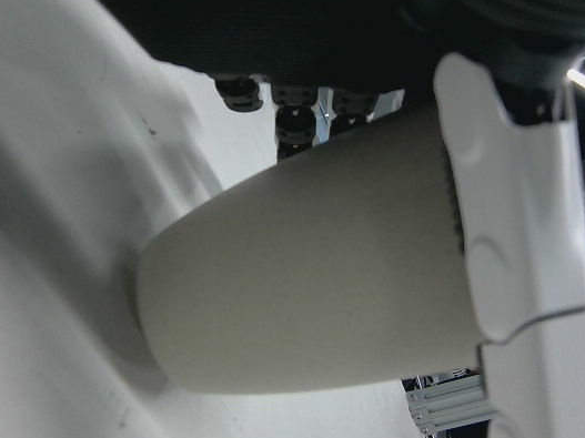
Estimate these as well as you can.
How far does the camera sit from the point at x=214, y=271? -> About 12.7 centimeters.
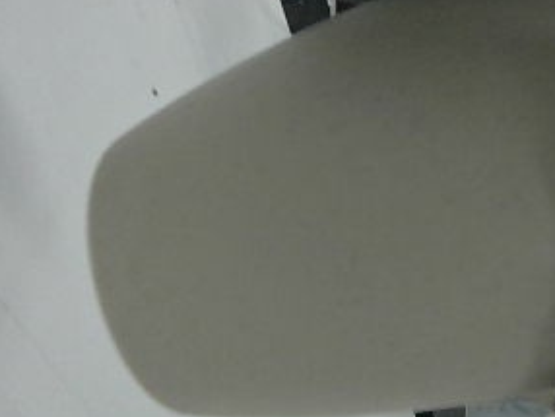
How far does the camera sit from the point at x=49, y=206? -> About 39.2 centimeters.
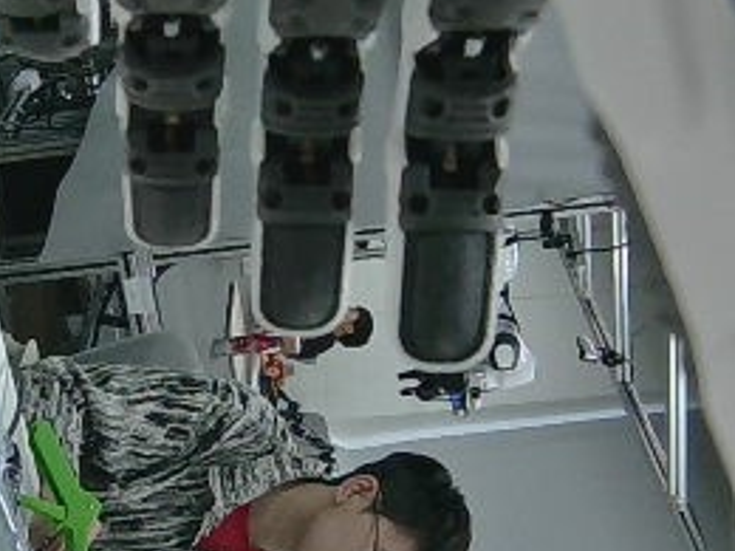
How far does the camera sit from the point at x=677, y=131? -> About 8.3 centimeters.
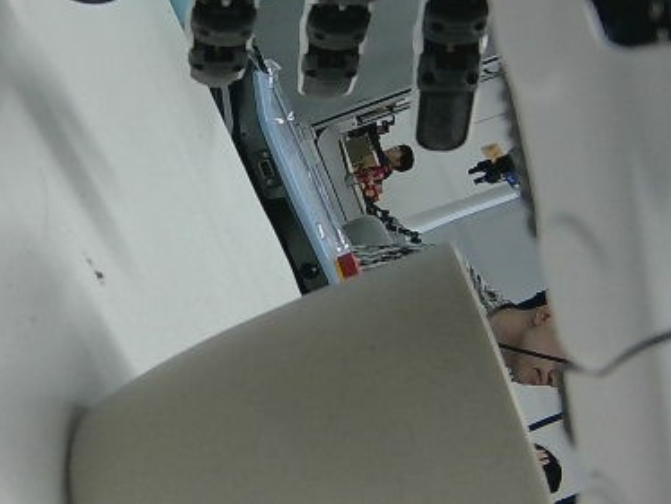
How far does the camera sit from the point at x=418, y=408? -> About 17.4 centimeters.
